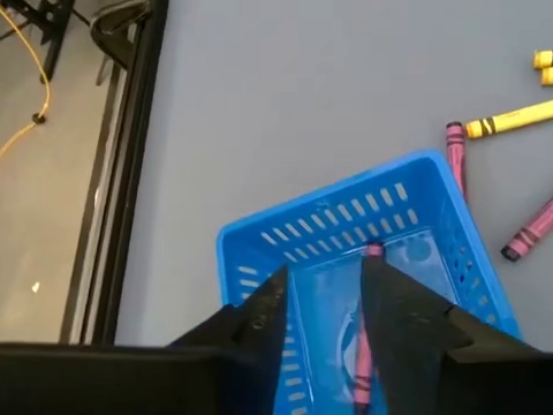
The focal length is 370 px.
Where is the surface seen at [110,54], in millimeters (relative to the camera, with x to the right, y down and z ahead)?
(-177, -162, 398)

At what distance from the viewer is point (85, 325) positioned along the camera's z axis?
0.267 metres

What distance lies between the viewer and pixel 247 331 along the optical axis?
2.48 inches

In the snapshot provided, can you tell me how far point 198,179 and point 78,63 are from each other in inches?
92.40

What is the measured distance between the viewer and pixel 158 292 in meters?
0.269

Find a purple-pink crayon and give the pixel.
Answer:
(363, 353)

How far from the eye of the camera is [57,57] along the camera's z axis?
2.352 metres

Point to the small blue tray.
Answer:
(372, 249)

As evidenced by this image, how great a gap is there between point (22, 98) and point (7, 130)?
229 millimetres

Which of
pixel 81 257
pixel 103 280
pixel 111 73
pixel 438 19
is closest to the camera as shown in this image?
pixel 438 19

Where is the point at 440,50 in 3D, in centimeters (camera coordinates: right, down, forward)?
(10.2, -9.8, 23.0)

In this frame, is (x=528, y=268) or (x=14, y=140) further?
(x=14, y=140)

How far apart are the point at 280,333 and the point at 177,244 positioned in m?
0.210

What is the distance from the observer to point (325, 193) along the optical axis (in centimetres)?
16.9

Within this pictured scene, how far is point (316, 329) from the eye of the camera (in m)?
0.205

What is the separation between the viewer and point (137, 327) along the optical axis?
266 millimetres

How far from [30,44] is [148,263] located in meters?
2.946

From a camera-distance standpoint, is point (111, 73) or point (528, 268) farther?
point (111, 73)

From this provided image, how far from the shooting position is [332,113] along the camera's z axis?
0.251 m
